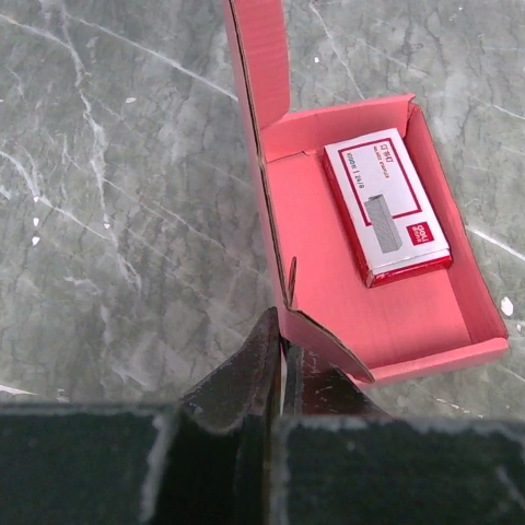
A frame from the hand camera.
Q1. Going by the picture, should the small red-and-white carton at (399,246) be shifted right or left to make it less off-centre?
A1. left

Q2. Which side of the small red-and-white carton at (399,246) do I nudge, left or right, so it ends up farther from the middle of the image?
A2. left

